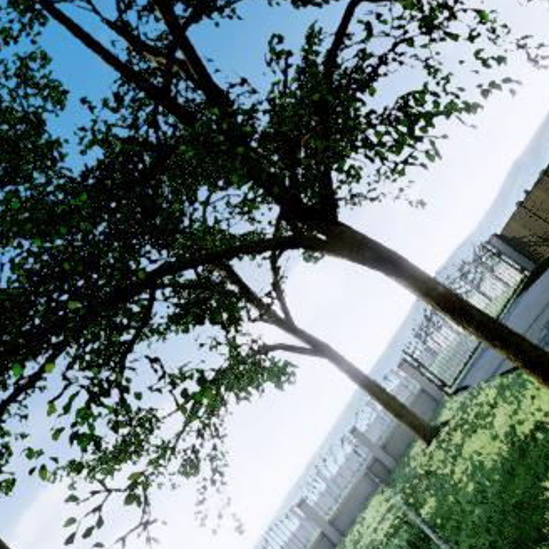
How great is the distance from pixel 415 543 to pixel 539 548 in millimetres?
5183

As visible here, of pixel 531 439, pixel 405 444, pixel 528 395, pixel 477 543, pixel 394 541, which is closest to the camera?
pixel 477 543

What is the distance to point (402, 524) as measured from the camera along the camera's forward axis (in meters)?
13.8

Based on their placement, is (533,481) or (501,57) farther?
(533,481)

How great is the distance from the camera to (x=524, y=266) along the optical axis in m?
24.3

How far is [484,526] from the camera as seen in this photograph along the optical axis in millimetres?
8582

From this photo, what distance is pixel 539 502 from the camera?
7.27 meters

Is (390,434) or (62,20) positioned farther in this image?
(390,434)

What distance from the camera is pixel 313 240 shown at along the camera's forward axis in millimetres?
6448

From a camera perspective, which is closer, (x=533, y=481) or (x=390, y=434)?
(x=533, y=481)

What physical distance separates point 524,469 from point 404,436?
15332mm

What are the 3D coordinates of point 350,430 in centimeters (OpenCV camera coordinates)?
(329, 619, 2339)

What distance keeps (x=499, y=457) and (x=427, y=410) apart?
553 inches

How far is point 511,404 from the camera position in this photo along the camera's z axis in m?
12.4

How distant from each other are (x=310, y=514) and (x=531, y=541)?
16947 mm

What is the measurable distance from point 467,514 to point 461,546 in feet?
2.09

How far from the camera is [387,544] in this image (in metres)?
13.5

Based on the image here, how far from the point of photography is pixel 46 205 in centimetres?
480

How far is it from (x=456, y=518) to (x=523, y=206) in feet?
48.0

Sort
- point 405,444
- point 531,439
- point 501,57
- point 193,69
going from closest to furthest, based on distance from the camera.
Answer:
1. point 501,57
2. point 193,69
3. point 531,439
4. point 405,444

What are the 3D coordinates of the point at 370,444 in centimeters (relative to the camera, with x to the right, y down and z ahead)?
(409, 669, 2321)

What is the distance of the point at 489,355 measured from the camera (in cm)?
2026

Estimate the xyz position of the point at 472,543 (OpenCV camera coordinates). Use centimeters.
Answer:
(303, 392, 861)
